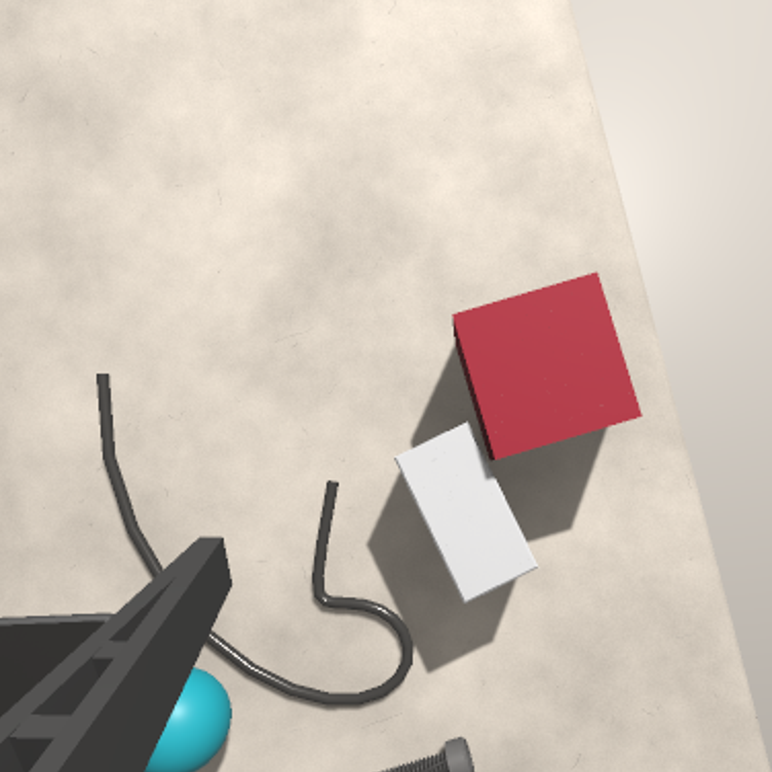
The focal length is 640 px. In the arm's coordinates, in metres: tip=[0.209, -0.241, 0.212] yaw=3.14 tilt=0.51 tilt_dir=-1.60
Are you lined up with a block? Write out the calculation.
Block: at (467, 512)
Going straight down, the gripper lands at: (495, 510)
Offset right in the picture ~ -0.011 m
Offset up in the picture ~ 0.000 m
Picture right, in the arm's axes = (cos(yaw), sin(yaw)) = (cos(3.14), sin(3.14)) = (-1.000, 0.002)
Picture up, in the arm's axes = (-sin(yaw), cos(yaw)) = (-0.002, -1.000)
Move = offset right * picture right + offset up * picture up = -0.011 * (-1.000, 0.002) + 0.000 * (-0.002, -1.000) = (0.011, 0.000) m
Target = tip + move = (0.209, -0.241) + (0.011, 0.000) = (0.220, -0.241) m
Distance to move = sqrt(0.011**2 + 0.000**2) = 0.011 m
Lined up (within 0.02 m)? 0.011 < 0.02, so yes
